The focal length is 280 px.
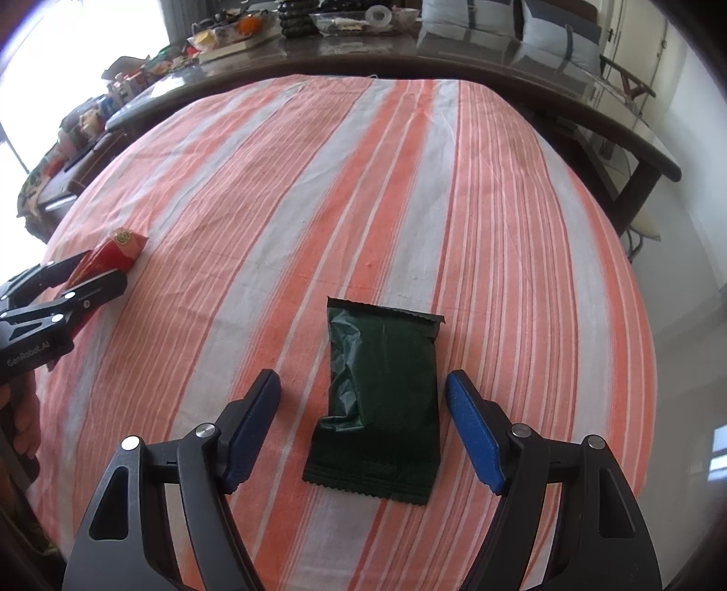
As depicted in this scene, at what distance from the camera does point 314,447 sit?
10.6 centimetres

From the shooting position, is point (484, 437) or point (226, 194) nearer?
point (484, 437)

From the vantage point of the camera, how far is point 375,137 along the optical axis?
20.6 cm

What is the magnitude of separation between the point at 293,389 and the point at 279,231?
94 mm

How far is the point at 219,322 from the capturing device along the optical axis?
136 mm

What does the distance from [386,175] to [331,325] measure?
11.8cm

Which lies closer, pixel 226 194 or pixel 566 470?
pixel 566 470

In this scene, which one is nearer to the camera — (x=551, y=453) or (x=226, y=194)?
(x=551, y=453)

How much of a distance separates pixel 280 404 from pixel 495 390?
97mm

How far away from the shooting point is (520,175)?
170 millimetres

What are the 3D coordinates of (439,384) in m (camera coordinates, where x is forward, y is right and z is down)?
(0.117, 0.035, 0.037)

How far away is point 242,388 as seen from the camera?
12.0cm

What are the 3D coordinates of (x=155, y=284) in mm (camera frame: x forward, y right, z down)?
(149, -135, -11)

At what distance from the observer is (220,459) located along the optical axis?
2.44 inches

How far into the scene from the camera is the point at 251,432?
3.20 inches

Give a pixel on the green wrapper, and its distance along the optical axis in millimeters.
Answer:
[380, 399], 105 millimeters

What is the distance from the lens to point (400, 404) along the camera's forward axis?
0.341ft

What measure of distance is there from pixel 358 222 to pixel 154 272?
143 mm
